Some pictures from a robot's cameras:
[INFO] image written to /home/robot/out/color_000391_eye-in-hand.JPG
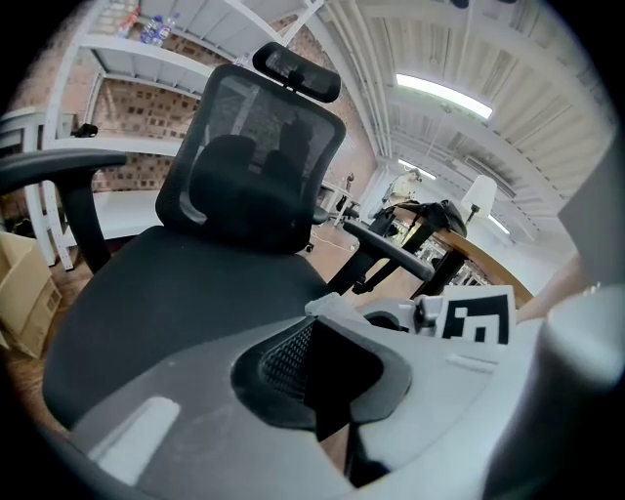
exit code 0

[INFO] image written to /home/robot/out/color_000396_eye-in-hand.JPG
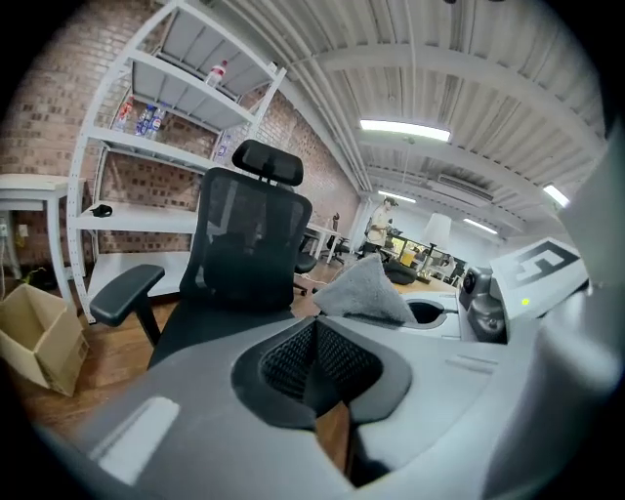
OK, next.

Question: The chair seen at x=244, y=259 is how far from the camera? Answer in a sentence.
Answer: Judging by eye, the chair seen at x=244, y=259 is 0.572 m from the camera.

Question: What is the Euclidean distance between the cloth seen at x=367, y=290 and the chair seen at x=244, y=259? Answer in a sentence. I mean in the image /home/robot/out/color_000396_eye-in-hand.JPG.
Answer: The Euclidean distance from the cloth seen at x=367, y=290 to the chair seen at x=244, y=259 measures 0.558 m.

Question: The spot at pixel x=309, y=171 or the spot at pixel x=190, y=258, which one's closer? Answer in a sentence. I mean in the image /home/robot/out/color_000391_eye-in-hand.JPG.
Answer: Comparing the spot at pixel x=190, y=258 and the spot at pixel x=309, y=171, the smaller distance from the camera belongs to the spot at pixel x=190, y=258.

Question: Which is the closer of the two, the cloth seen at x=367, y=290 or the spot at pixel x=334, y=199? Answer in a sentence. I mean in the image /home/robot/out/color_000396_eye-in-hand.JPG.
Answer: Comparing the cloth seen at x=367, y=290 with the spot at pixel x=334, y=199, the nearer to the camera is the cloth seen at x=367, y=290.

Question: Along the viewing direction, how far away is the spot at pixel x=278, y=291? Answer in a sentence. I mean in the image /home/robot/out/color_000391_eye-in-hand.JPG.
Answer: Seen from the camera, the spot at pixel x=278, y=291 lies at a depth of 0.299 m.

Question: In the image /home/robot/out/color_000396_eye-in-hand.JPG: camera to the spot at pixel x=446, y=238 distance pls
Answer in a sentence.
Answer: The range from the camera to the spot at pixel x=446, y=238 is 0.640 m.

